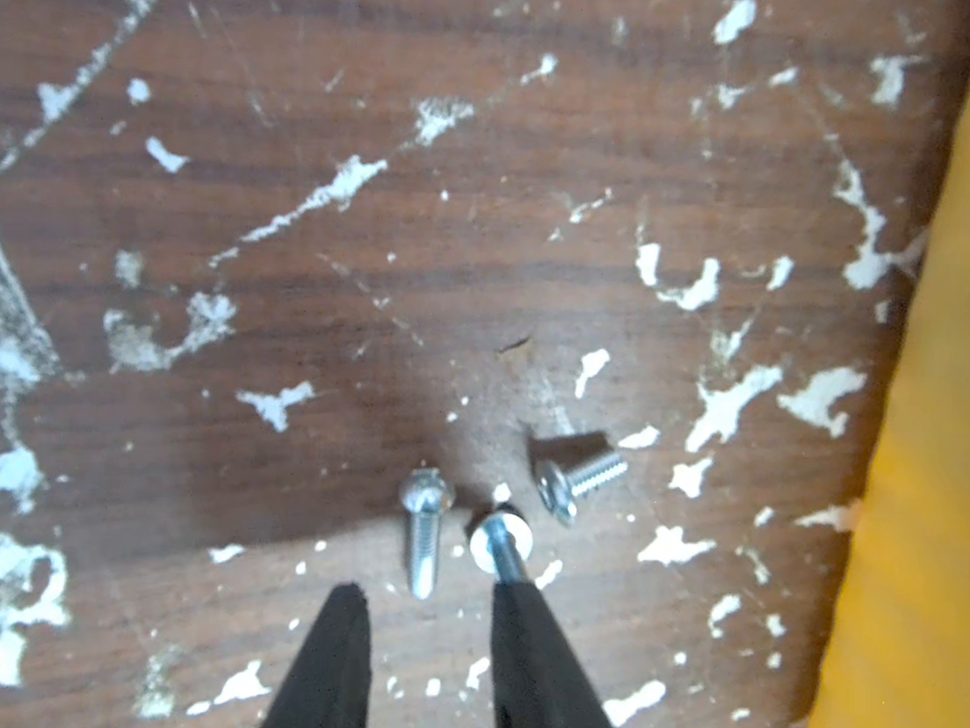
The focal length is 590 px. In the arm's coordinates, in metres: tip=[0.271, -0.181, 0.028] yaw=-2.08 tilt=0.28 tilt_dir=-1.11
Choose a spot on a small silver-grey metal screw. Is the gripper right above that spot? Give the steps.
Small silver-grey metal screw: pixel (425, 492)
Where the gripper would land: (410, 551)
Error right in the picture ≈ 0.003 m
Error up in the picture ≈ 0.011 m
Picture right, in the arm's axes = (cos(yaw), sin(yaw)) = (cos(-2.08), sin(-2.08)) = (-0.487, -0.873)
Picture up, in the arm's axes = (-sin(yaw), cos(yaw)) = (0.873, -0.487)
Move = error right × picture right + error up × picture up = 0.003 × (-0.487, -0.873) + 0.011 × (0.873, -0.487) = (0.008, -0.008) m
Target = tip + move = (0.271, -0.181) + (0.008, -0.008) = (0.279, -0.189) m
Length of the move = √(0.008² + (-0.008)²) = 0.011 m
Lined up (within 0.02 m)? 0.011 < 0.02, so yes
